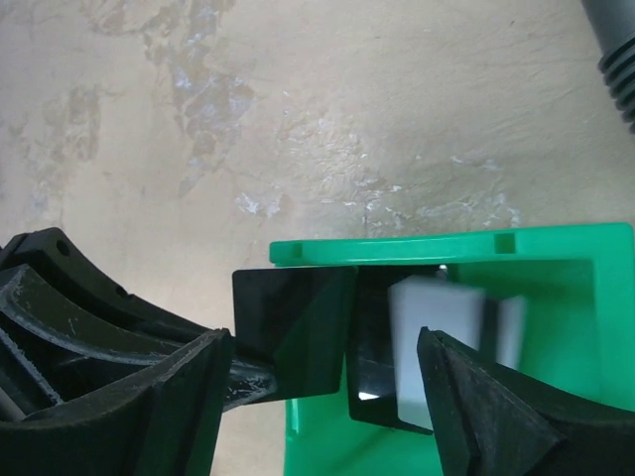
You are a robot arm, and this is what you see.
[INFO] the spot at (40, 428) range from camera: 2 in.
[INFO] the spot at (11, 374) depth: 6 in.
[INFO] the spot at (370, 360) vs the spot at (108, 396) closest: The spot at (108, 396).
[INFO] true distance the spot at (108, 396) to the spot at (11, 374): 4 in.
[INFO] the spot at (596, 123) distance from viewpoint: 7 in.
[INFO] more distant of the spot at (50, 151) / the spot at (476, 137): The spot at (50, 151).
